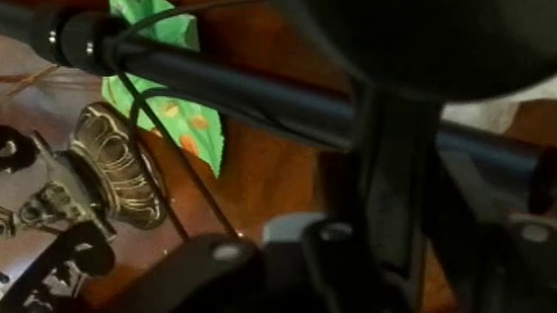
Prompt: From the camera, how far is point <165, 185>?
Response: roughly 44.0 cm

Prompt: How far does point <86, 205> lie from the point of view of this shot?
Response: roughly 43.3 cm

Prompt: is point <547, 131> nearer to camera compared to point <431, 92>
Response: no

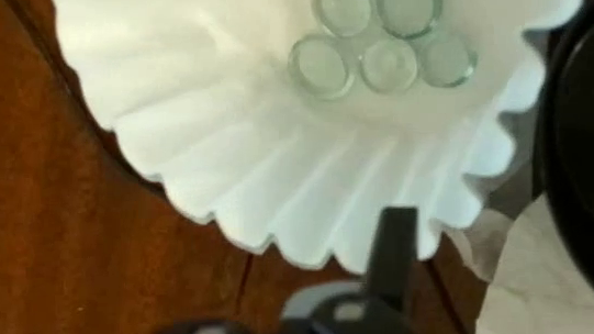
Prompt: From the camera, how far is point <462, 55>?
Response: roughly 22.2 cm

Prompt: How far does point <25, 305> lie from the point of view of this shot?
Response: roughly 34.6 cm

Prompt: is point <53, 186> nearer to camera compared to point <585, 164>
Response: no

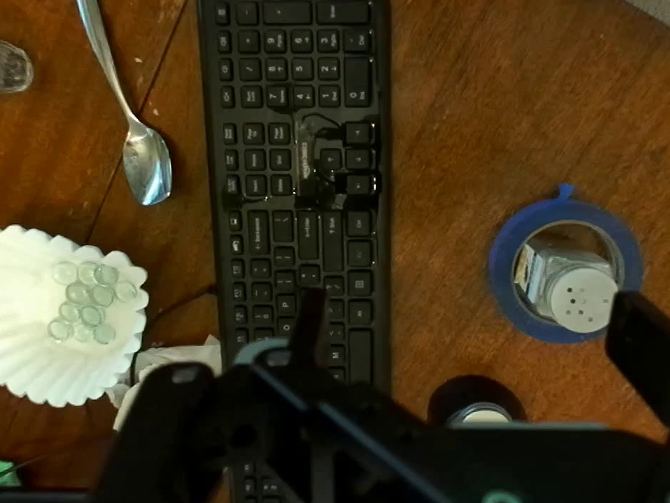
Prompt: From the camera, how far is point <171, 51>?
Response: roughly 40.9 cm

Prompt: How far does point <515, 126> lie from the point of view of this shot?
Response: roughly 38.0 cm

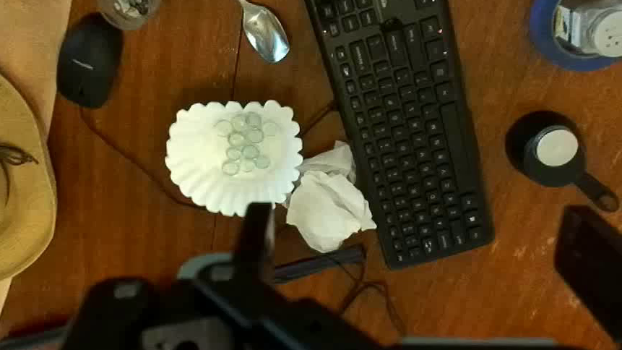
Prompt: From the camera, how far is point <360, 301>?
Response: roughly 73.0 cm

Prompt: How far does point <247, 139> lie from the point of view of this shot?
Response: roughly 62.2 cm

